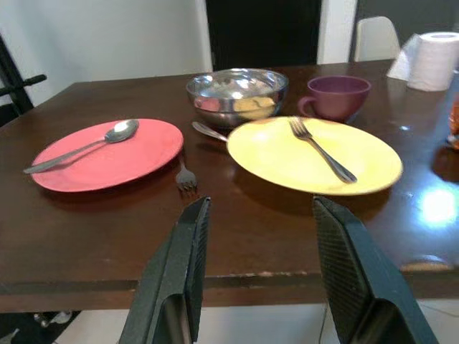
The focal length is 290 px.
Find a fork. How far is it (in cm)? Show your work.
Position in the image: (185, 178)
Edge pixels: (176, 176), (195, 176)
Size in the image = 195 - 176 = 19 px
Physical size ≈ 2.5 cm
Distance from the camera = focal length · physical size / size in the image = 290 · 2.5 / 19 = 38.2 cm
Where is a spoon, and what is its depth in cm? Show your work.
Position in the image: (125, 129)
Edge pixels: (40, 171), (138, 123)
Size in the image = √((138 - 40)² + (171 - 123)²) = 109 px
Physical size ≈ 16.7 cm
Distance from the camera = focal length · physical size / size in the image = 290 · 16.7 / 109 = 44.4 cm
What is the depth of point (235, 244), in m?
0.281
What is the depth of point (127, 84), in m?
0.791
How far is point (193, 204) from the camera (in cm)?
10.0
